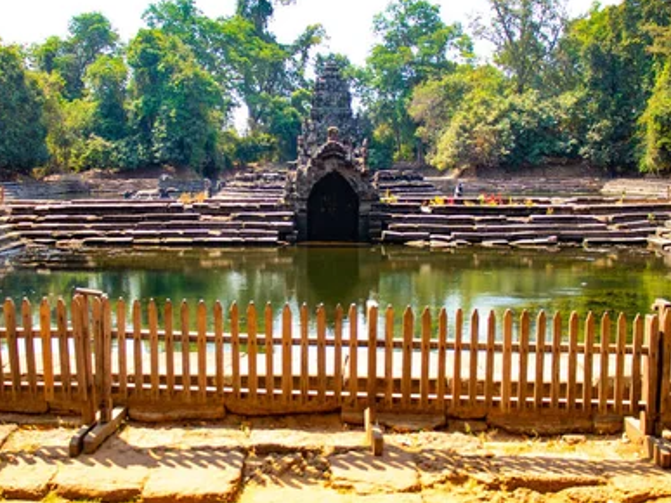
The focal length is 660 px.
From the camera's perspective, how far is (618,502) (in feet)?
14.3

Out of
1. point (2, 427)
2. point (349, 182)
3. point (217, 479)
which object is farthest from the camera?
point (349, 182)

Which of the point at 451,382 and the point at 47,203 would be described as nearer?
the point at 451,382

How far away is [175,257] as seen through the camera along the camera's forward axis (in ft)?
66.3

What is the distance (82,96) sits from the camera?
68.8m

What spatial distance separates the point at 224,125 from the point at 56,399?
5933 centimetres

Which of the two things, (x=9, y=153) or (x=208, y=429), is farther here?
(x=9, y=153)

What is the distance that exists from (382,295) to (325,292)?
1.34 m

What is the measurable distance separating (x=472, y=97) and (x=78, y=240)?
1481 inches

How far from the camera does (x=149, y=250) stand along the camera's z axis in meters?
21.6

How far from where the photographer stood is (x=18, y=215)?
2371 cm

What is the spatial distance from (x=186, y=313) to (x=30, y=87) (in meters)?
45.2

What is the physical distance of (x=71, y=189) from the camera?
4599 centimetres

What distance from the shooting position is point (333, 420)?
565cm

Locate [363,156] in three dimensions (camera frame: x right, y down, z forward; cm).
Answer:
(109, -375, 2601)

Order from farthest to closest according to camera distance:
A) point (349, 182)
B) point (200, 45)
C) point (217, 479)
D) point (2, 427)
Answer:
point (200, 45) → point (349, 182) → point (2, 427) → point (217, 479)

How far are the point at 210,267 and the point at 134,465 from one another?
1391cm

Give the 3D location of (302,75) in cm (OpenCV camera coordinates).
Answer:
(-355, -1884, 7001)

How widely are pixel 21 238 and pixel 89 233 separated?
2287 mm

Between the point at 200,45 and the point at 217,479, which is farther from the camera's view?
the point at 200,45

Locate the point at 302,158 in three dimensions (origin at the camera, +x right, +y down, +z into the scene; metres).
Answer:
(-1.39, -3.90, 27.54)

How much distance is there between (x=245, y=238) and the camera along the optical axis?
22838 millimetres

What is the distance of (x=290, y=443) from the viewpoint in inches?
202
